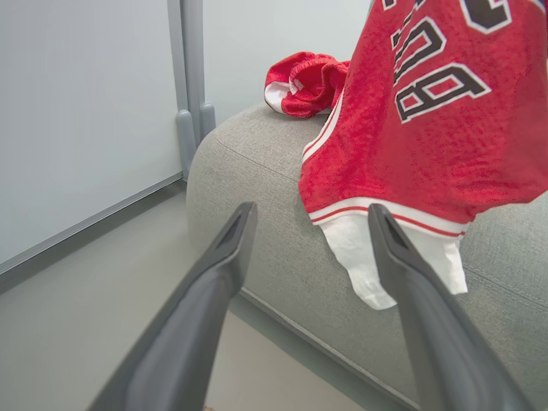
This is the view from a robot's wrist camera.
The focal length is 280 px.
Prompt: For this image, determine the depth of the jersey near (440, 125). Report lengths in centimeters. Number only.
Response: 18.0

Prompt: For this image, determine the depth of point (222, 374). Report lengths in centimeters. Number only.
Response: 46.0

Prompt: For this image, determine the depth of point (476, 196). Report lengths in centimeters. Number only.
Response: 17.9

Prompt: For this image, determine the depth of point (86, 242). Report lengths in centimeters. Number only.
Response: 62.7

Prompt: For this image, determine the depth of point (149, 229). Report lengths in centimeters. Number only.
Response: 67.5

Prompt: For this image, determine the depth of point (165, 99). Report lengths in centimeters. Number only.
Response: 60.0

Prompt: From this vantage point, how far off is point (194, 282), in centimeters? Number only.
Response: 7.4

